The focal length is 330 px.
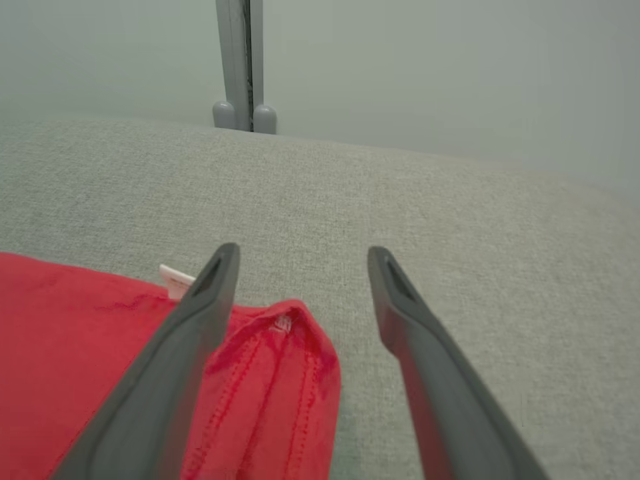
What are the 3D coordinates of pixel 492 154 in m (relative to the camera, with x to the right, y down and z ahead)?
(0.297, -0.149, 0.569)

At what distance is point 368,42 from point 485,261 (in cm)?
38.7

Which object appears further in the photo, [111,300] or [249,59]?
[249,59]

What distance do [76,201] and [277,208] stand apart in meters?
0.126

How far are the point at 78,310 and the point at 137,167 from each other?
12.2 centimetres

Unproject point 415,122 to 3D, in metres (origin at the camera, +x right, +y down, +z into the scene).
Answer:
(0.156, -0.195, 0.541)

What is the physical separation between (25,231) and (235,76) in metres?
0.423

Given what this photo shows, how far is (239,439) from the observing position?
0.118m

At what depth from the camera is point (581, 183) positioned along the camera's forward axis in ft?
0.992

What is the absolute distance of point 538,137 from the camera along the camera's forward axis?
1.758 feet

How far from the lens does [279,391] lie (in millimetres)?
134

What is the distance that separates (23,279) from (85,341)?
0.046m

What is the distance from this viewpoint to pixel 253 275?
174mm

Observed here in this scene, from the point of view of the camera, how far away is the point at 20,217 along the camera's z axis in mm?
181

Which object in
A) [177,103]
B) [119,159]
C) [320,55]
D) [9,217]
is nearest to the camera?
[9,217]

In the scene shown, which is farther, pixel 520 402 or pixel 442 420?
pixel 520 402

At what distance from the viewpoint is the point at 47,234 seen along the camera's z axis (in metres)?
0.176

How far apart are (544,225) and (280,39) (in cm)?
42.1

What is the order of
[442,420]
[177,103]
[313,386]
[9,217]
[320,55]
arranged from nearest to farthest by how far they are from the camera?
1. [442,420]
2. [313,386]
3. [9,217]
4. [320,55]
5. [177,103]

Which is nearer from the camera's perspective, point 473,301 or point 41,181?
point 473,301

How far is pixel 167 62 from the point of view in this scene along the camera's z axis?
0.494 metres

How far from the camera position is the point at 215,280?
8.7cm

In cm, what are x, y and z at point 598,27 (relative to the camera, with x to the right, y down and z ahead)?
(36.0, -27.5, 41.2)
